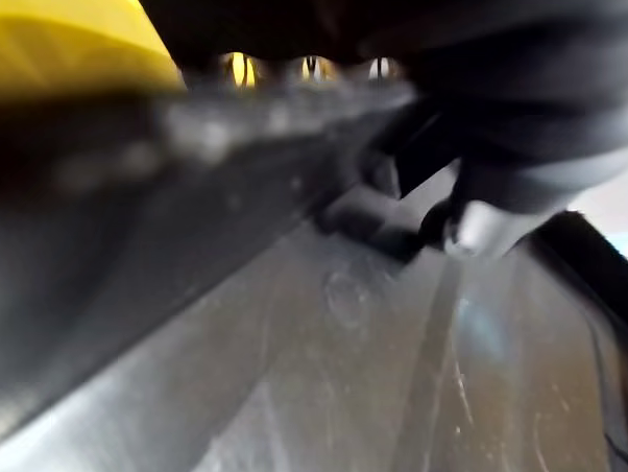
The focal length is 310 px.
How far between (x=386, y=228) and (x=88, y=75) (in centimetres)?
12.3

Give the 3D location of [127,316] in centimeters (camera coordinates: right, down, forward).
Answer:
(-4.5, 2.0, 7.9)

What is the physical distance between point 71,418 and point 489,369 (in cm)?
15.1

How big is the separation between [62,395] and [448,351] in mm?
123

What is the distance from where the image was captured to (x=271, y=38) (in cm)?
7.5

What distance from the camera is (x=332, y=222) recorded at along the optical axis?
129 millimetres

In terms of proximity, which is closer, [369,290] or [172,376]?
[172,376]

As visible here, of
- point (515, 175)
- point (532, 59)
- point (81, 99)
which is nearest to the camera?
point (532, 59)

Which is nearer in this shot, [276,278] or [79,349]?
[79,349]

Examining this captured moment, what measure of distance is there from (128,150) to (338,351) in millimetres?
86

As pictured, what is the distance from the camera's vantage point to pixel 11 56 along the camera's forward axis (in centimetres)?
10.0

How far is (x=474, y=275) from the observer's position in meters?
0.17

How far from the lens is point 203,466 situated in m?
0.10

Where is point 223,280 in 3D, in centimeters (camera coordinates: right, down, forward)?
(-2.7, 1.3, 9.5)

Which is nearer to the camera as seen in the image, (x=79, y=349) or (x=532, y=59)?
(x=532, y=59)

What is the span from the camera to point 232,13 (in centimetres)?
7.4

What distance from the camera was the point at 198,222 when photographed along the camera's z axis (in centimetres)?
9.8

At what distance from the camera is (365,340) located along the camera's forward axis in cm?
10.7

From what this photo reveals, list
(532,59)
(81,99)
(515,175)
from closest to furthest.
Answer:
(532,59) < (515,175) < (81,99)

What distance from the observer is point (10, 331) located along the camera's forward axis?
68mm

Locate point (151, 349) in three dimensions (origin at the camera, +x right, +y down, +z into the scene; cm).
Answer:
(-3.9, 2.7, 7.8)

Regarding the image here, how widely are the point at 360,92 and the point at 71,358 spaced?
104 mm

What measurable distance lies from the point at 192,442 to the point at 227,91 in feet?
0.32
